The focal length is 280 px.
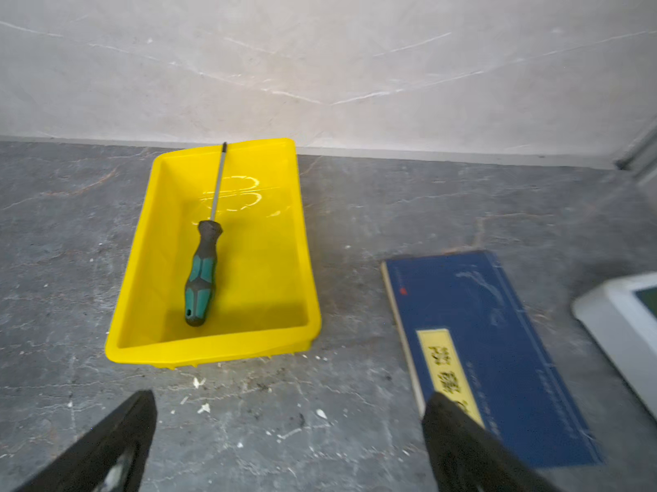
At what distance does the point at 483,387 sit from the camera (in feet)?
0.889

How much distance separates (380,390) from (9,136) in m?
0.815

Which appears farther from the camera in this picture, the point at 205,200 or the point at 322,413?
the point at 205,200

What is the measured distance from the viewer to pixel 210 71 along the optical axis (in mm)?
384

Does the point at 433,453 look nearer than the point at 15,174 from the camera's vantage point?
Yes

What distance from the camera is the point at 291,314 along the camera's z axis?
0.986 feet

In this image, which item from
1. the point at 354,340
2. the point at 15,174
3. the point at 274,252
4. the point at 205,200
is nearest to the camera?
the point at 354,340

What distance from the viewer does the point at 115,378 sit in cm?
26.0

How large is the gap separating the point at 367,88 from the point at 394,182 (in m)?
0.128

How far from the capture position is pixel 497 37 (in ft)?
1.137

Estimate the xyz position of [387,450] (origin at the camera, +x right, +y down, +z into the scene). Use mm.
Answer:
(49, 166, 248)

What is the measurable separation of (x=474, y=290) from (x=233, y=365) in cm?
26.8

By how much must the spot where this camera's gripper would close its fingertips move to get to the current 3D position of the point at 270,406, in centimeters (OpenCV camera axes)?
(-4.3, 9.3, 16.5)

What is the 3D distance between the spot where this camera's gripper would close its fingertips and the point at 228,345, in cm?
14.0

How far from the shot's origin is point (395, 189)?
0.412 metres

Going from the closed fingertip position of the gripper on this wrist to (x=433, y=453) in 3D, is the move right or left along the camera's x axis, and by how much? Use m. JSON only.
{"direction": "right", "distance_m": 0.048}

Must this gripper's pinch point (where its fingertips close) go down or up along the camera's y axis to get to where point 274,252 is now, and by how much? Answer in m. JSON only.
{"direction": "up", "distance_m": 0.043}

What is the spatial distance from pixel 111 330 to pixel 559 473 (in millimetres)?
382

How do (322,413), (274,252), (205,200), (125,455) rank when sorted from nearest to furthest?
(125,455)
(322,413)
(274,252)
(205,200)

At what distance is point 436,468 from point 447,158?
436 mm

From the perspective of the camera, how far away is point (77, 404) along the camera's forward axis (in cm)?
24.5

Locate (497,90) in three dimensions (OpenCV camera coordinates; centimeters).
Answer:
(21.5, -19.0, 39.2)

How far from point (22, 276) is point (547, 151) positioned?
2.483 ft

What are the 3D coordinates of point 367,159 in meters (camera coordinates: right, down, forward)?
(0.057, -0.128, 0.444)

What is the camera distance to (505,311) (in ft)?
1.023

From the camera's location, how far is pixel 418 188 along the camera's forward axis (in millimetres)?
414

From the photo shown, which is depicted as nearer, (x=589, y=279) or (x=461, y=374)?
(x=461, y=374)
